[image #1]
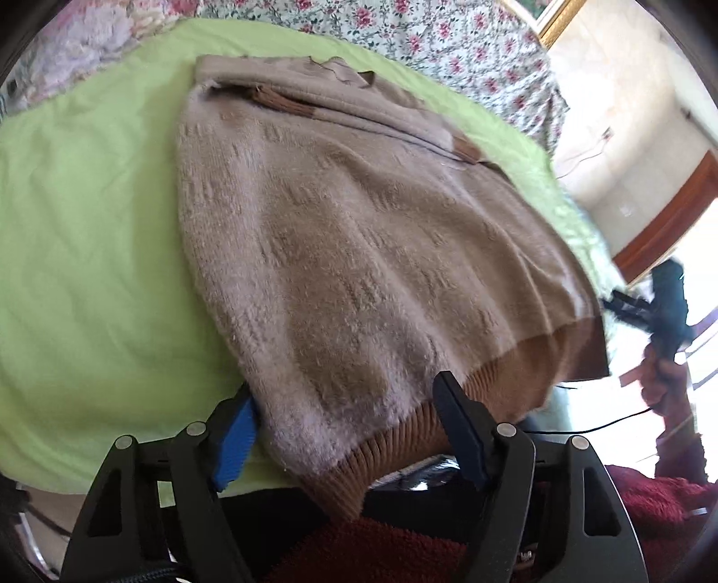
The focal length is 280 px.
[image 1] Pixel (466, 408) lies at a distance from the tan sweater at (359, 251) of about 8 centimetres.
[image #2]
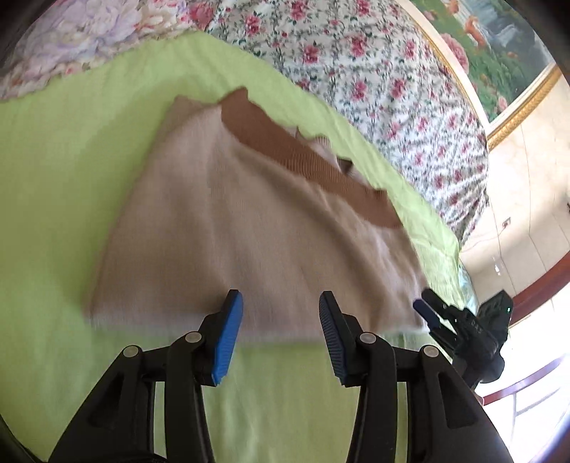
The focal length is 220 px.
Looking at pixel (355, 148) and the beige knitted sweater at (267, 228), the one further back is pixel (355, 148).
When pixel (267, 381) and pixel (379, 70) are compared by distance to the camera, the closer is pixel (267, 381).
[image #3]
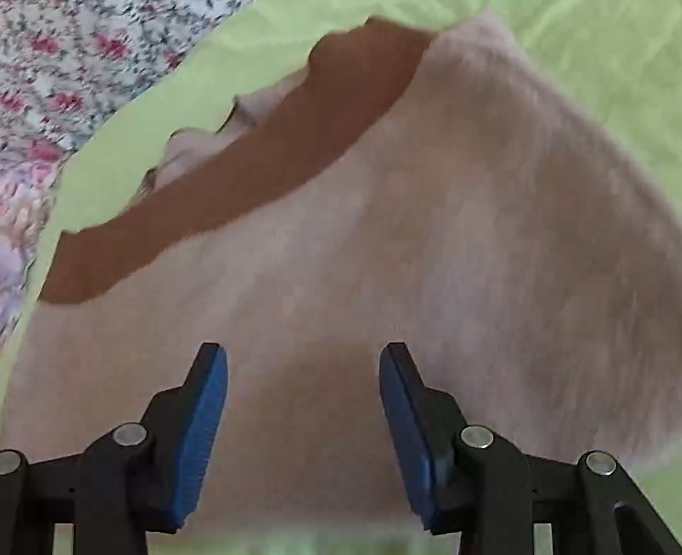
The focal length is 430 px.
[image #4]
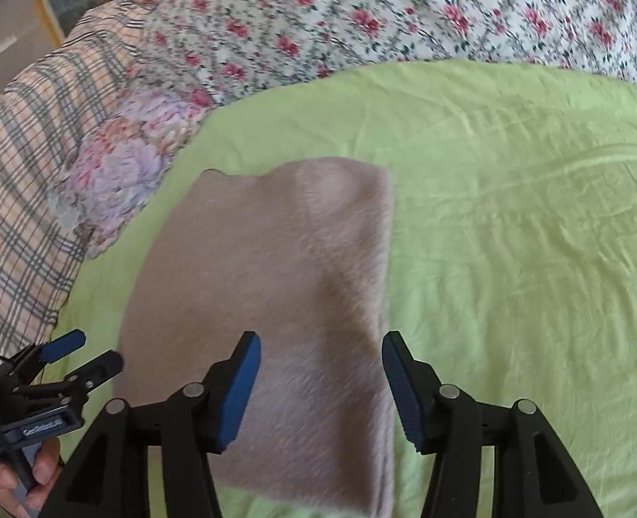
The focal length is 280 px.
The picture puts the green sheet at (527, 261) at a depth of 17 centimetres.
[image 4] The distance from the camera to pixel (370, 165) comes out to 23 centimetres.
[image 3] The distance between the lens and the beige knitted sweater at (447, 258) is 15 centimetres.
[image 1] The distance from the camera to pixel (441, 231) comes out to 18 centimetres.
